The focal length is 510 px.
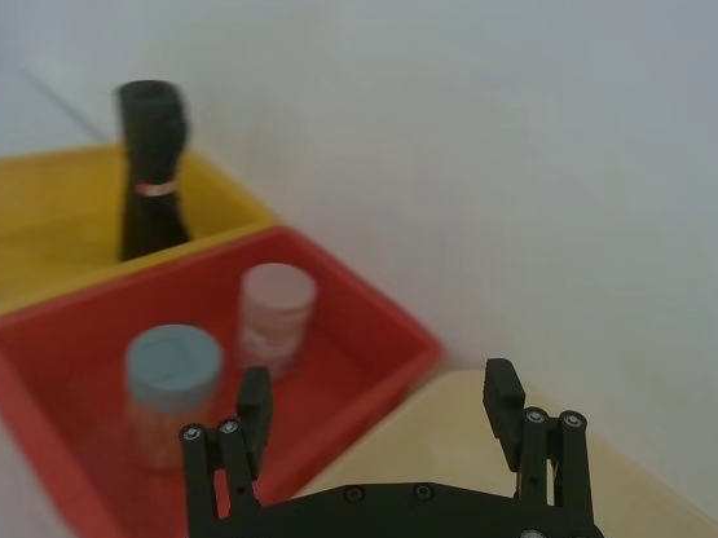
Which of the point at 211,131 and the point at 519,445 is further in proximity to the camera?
the point at 211,131

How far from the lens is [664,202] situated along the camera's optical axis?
0.261 metres

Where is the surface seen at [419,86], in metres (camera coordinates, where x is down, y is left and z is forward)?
(-0.118, -0.039, 0.328)

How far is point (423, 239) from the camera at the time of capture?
364mm

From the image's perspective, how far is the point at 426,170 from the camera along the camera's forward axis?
34.5 cm

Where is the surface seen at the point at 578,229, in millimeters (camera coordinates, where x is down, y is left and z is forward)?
(-23, -127, 293)

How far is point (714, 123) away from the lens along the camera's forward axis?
0.236m

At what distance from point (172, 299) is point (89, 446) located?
0.362ft

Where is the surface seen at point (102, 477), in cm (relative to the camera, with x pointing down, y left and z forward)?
(12.3, 15.0, 29.5)

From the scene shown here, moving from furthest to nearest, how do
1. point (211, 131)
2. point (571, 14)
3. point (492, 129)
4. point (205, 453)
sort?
1. point (211, 131)
2. point (492, 129)
3. point (571, 14)
4. point (205, 453)

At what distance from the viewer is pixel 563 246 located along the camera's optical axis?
30.2 cm

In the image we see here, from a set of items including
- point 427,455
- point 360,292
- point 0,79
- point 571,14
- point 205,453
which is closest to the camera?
point 205,453

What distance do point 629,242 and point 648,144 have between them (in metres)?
0.054

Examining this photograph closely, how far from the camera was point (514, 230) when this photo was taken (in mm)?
319

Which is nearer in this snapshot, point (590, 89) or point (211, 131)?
point (590, 89)

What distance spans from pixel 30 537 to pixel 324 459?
159 mm

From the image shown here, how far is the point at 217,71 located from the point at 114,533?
0.368 metres

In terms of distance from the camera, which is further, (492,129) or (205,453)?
(492,129)

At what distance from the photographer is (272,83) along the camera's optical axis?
409 millimetres

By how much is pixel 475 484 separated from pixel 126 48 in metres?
0.524

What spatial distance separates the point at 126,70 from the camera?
1.748 feet

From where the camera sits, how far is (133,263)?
1.142 feet

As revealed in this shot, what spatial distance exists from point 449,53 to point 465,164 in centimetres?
6.8
